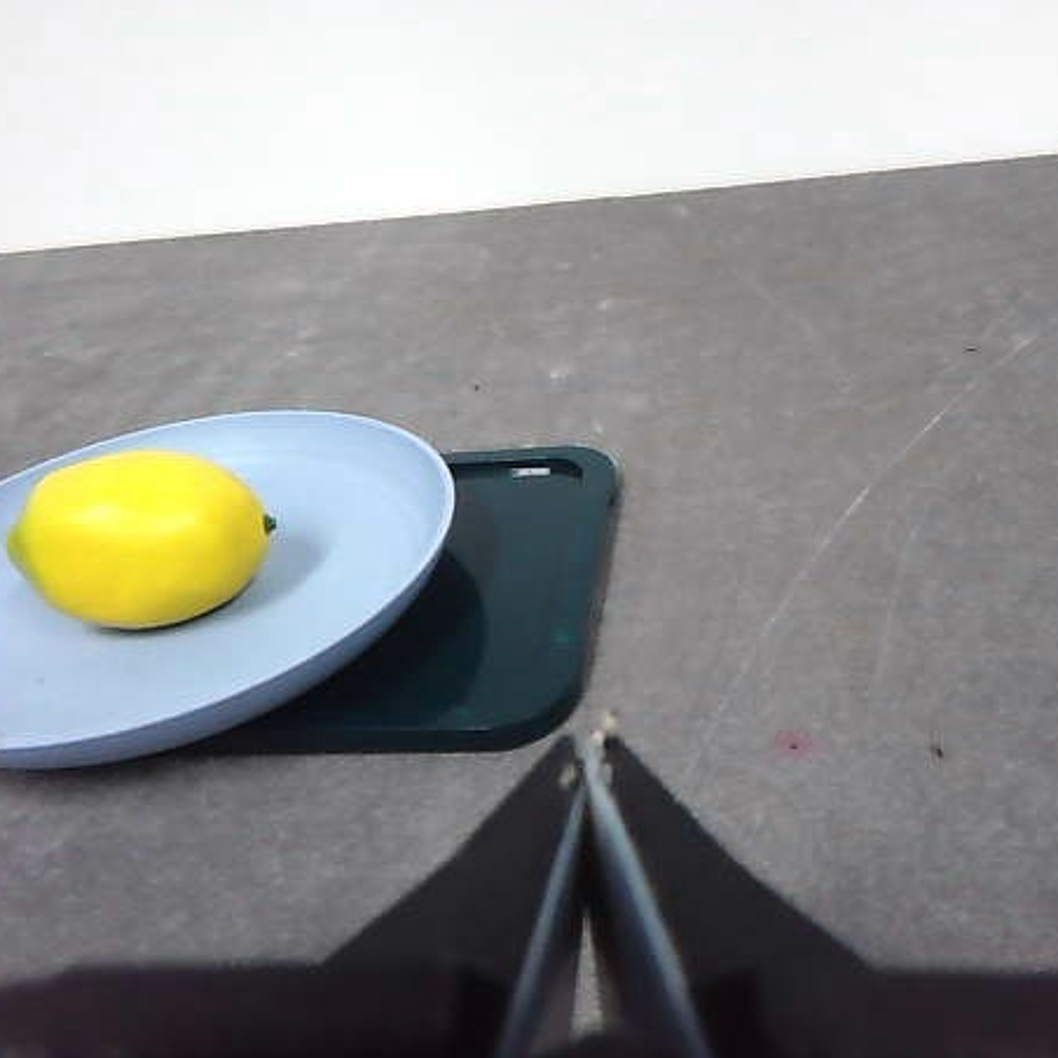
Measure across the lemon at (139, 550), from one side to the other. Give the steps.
Real span ≈ 5.8 cm
Opposite edges: (139, 450), (139, 630)
Span in pixels = 630 - 450 = 180 px
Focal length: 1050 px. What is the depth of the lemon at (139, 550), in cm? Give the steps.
Depth = focal length · real span / span in pixels = 1050 · 5.8 / 180 = 33.8 cm
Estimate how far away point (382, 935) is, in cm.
8.4
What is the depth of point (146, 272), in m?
0.70
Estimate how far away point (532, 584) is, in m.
0.36
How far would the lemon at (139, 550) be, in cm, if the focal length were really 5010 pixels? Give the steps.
Depth = focal length · real span / span in pixels = 5010 · 5.8 / 180 = 161.4 cm
